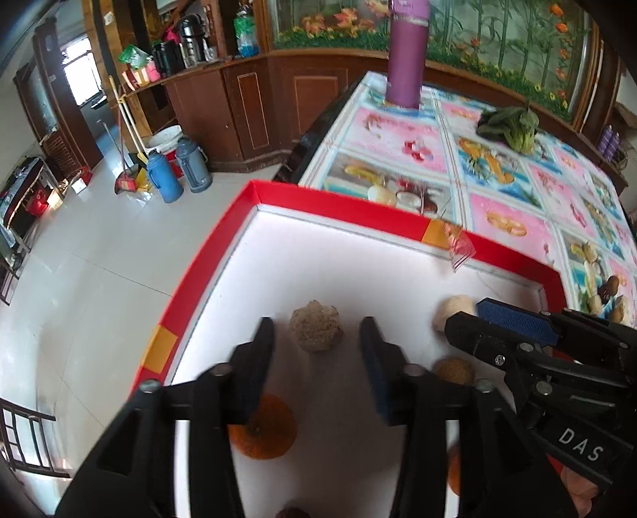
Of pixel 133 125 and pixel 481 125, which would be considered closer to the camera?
pixel 481 125

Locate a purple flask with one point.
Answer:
(406, 52)

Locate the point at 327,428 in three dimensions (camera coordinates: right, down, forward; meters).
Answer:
(0.006, 0.083, 0.102)

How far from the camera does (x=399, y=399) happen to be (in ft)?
0.219

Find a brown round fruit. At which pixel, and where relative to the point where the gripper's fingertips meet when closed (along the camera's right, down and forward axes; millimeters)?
(454, 371), offset (71, 20, -30)

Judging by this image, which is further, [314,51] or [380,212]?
[314,51]

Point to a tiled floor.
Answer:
(80, 279)

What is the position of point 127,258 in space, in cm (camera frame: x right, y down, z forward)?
(-109.4, -2.5, 111.8)

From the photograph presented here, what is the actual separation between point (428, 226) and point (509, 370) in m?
0.102

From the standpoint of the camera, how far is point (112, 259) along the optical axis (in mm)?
1122

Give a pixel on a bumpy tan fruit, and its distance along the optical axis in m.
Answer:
(315, 331), 0.113 m

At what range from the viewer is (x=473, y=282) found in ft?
0.492

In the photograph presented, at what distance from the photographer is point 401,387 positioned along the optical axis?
70 millimetres

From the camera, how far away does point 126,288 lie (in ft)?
3.298

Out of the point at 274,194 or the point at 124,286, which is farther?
the point at 124,286

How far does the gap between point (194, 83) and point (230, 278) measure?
1.351 metres

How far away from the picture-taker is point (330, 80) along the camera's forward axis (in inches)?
37.89

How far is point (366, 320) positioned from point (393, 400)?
5.0cm

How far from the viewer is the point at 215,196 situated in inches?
52.14

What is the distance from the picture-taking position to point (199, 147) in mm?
1209

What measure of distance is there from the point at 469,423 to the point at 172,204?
1.642m
